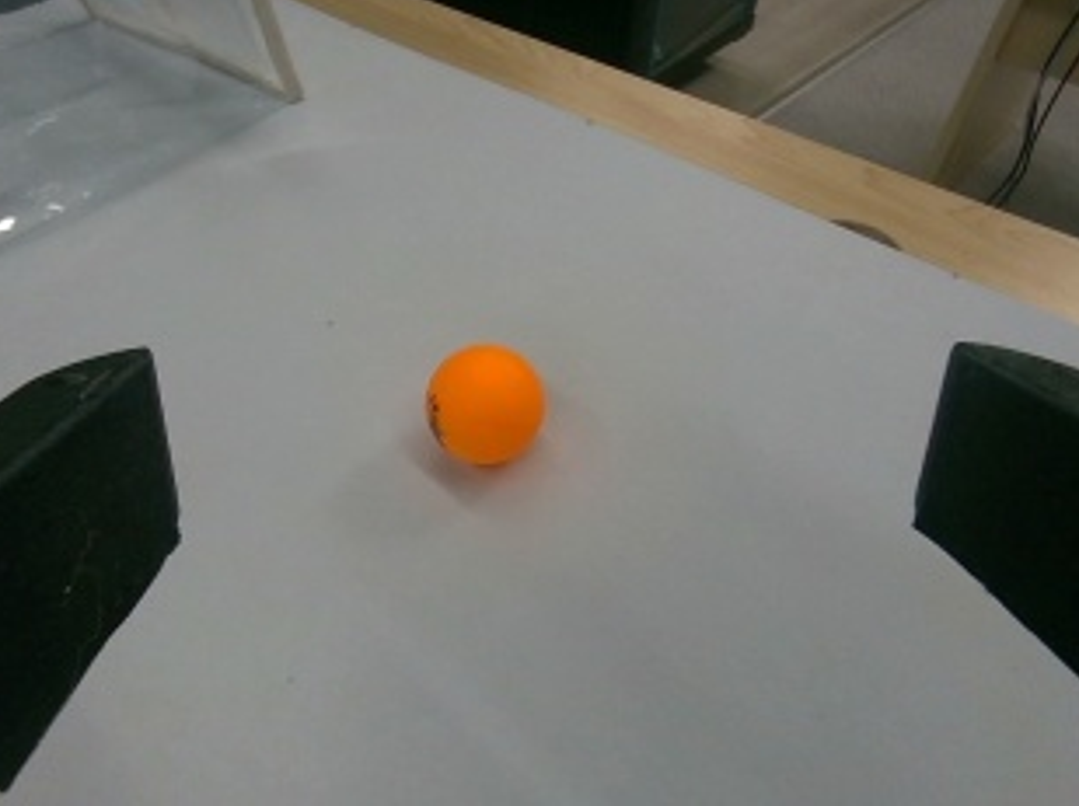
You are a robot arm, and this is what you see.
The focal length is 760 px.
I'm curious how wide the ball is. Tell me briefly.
Approximately 1.5 inches.
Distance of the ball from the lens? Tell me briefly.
Around 9.5 inches.
